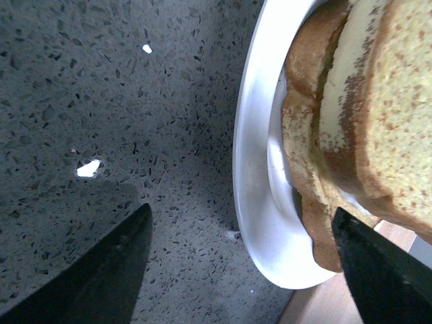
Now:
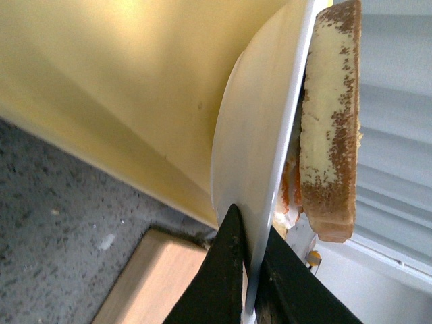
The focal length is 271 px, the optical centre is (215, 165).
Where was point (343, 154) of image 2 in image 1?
moved
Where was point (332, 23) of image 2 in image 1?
out of view
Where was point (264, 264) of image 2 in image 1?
on the gripper
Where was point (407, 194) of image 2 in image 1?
out of view
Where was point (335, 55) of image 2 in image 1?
out of view
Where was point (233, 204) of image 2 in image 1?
on the gripper
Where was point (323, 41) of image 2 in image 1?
out of view
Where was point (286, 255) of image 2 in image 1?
on the gripper
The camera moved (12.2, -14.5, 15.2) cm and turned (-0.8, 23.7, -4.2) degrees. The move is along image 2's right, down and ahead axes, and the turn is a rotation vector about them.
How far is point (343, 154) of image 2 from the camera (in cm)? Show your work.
In image 1: it moved, so can't triangulate
Depth by eye ≈ 8.9 cm
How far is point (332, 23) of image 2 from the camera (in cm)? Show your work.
In image 1: out of view, so can't triangulate
Depth by eye ≈ 9.5 cm
